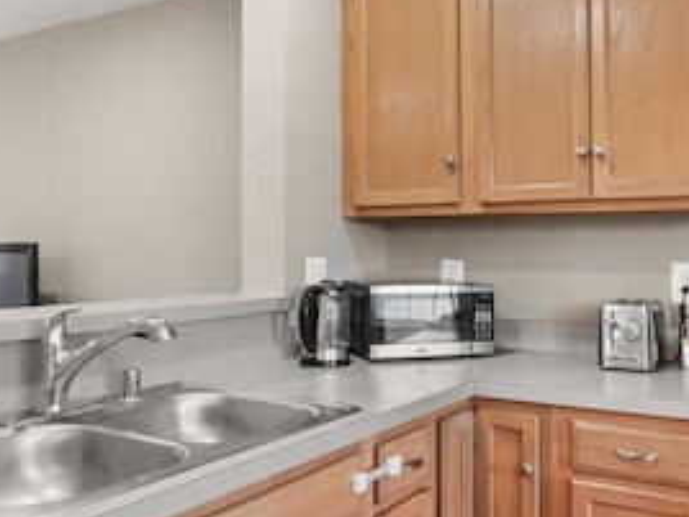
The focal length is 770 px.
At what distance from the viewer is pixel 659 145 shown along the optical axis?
2.07m

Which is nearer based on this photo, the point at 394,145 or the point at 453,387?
the point at 453,387

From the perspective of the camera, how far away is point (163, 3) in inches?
142

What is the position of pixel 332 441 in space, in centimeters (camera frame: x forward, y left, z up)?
(140, 2, -34)

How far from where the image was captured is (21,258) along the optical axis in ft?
12.4

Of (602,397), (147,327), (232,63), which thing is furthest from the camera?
(232,63)

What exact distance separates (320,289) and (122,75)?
205 centimetres

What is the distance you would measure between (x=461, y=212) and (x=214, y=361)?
0.91 meters

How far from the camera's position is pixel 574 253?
8.11 feet

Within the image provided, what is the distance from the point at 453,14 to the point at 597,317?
1042mm

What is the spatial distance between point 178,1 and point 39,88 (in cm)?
103

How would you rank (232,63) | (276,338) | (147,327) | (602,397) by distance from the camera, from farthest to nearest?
(232,63) > (276,338) > (602,397) > (147,327)

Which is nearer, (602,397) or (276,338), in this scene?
(602,397)

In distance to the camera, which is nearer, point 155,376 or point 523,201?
point 155,376

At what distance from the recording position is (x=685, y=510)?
5.52ft

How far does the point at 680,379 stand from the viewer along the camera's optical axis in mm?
1963

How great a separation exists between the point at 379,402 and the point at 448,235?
1204mm

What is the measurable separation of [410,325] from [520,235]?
1.88 feet

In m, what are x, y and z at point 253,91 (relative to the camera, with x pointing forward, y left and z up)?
(2.46, 0.28, 0.51)

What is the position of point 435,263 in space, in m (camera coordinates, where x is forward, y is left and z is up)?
(2.76, -0.33, -0.03)

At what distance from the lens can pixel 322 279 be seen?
98.2 inches

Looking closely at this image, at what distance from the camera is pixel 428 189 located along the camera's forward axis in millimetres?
2455

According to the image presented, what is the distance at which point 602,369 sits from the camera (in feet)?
6.96
